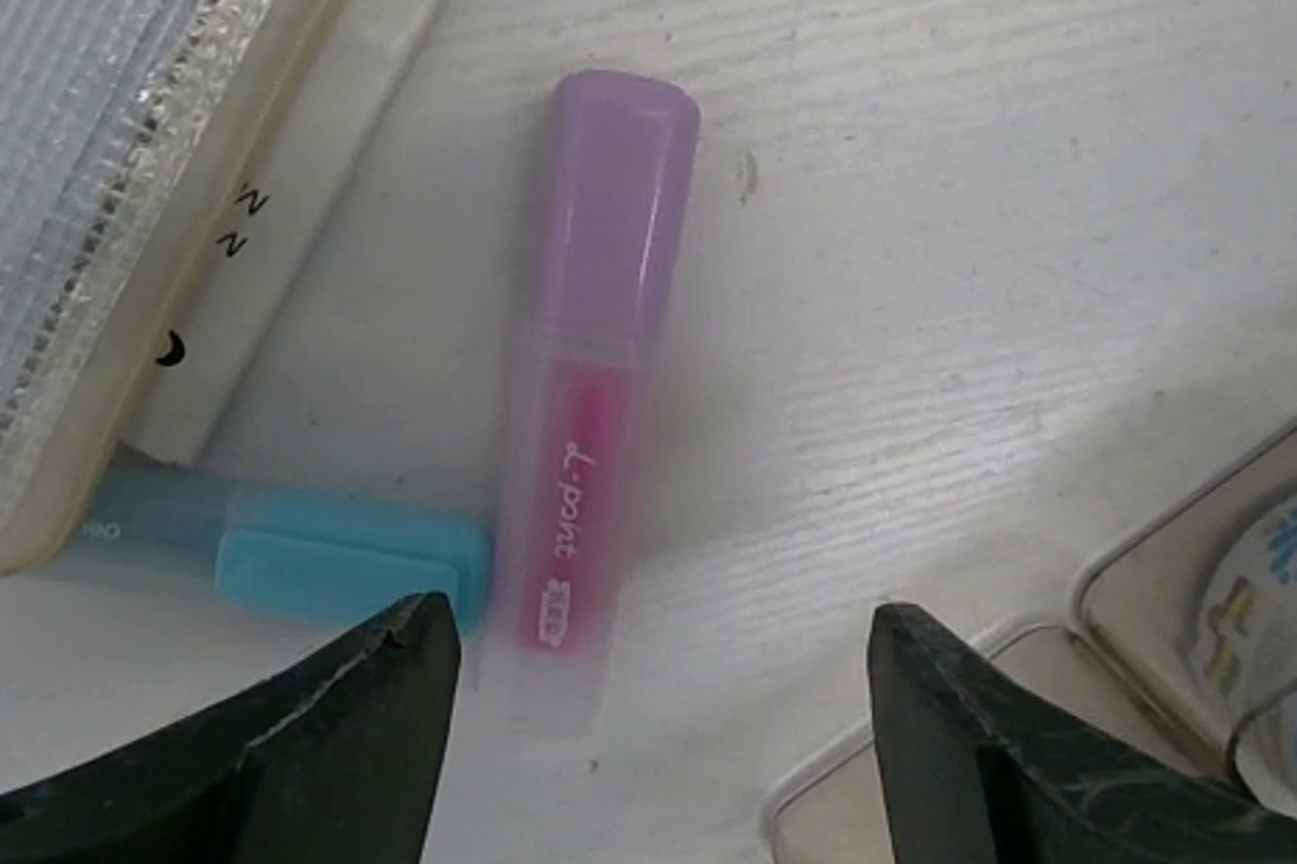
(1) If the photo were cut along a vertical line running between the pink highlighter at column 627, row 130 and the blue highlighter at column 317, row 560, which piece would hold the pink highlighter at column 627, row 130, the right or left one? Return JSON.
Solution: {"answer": "right"}
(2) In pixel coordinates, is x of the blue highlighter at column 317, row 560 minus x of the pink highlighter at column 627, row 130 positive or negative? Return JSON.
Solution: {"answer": "negative"}
